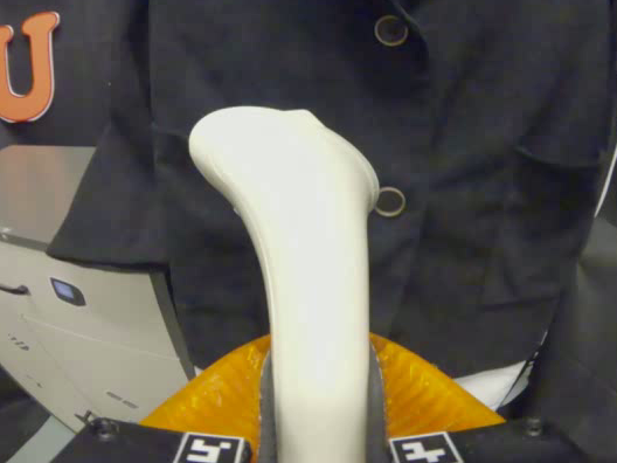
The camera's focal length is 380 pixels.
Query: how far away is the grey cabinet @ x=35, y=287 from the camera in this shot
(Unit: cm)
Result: 33.9
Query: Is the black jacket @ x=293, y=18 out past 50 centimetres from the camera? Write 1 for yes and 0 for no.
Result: 0
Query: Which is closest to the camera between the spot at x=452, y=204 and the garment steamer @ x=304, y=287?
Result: garment steamer @ x=304, y=287
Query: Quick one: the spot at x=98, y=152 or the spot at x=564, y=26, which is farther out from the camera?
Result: spot at x=98, y=152
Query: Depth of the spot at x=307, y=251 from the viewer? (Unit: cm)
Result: 11.8
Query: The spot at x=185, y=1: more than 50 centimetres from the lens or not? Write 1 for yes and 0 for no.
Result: 0
